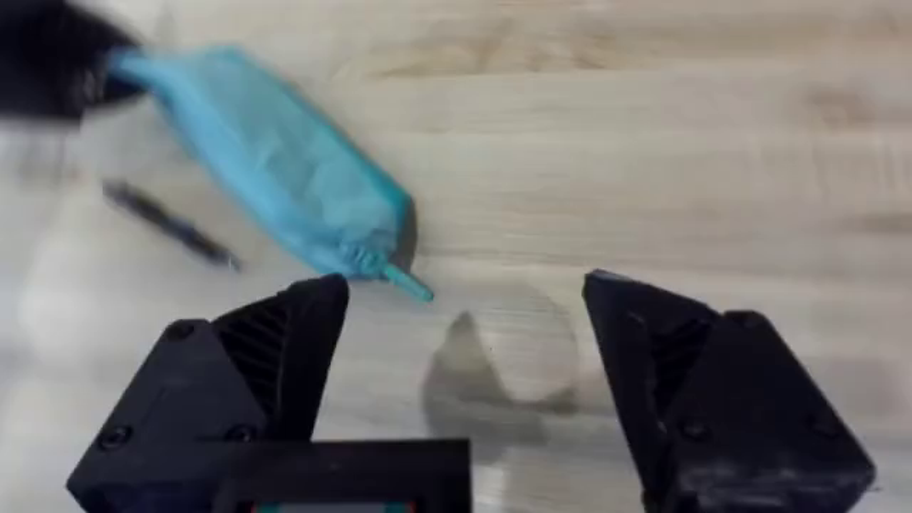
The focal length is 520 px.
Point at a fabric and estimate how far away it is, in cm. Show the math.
Pixel: (324, 200)
Edge pixels: (167, 56), (430, 298)
Size in the image = √((430 − 167)² + (298 − 56)²) = 357 px
Physical size ≈ 22.7 cm
Depth = focal length × physical size ÷ size in the image = 520 × 22.7 ÷ 357 = 33.1 cm
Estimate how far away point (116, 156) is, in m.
0.43
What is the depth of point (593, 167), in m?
0.34
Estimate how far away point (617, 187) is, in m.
0.33
